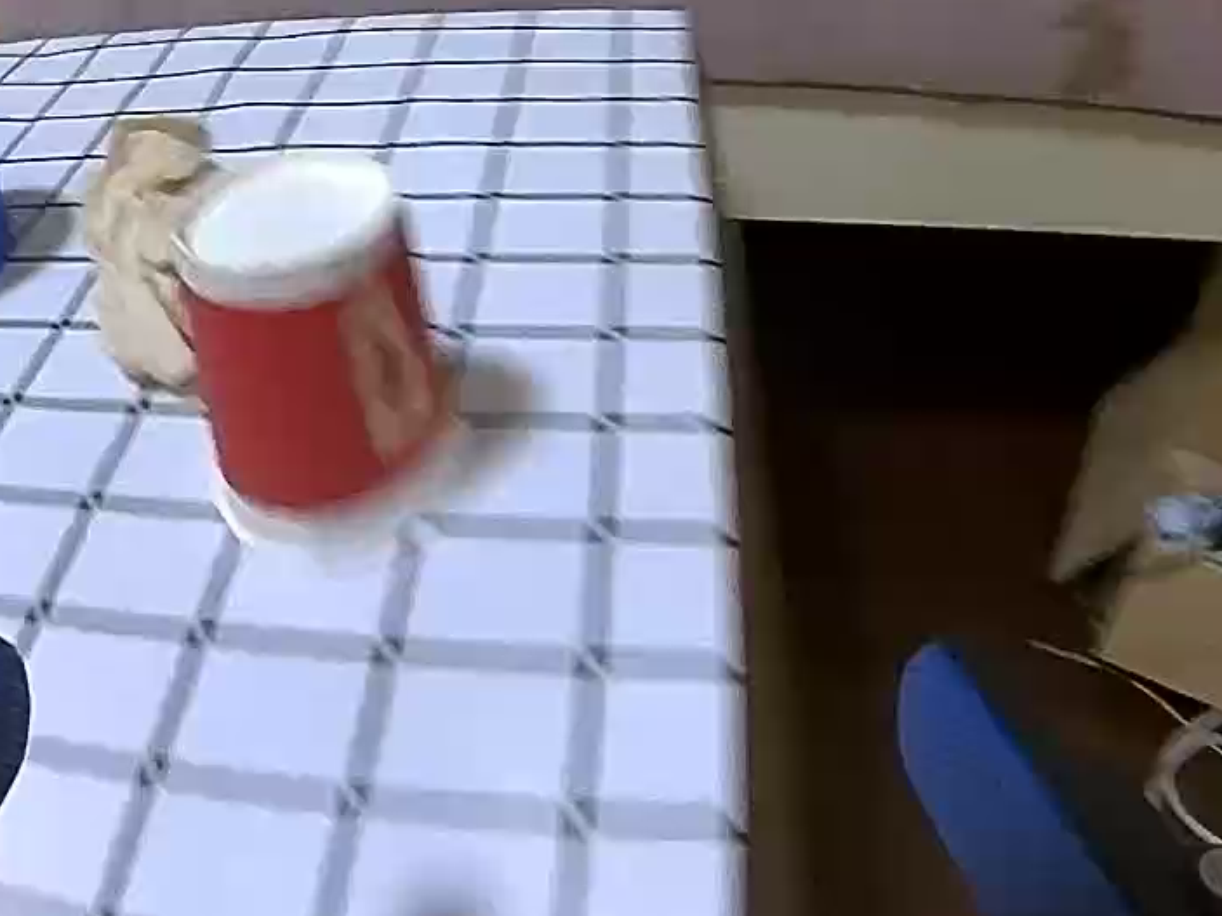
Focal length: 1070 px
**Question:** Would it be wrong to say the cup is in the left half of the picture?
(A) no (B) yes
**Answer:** (A) no

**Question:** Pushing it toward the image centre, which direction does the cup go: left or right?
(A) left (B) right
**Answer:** (B) right

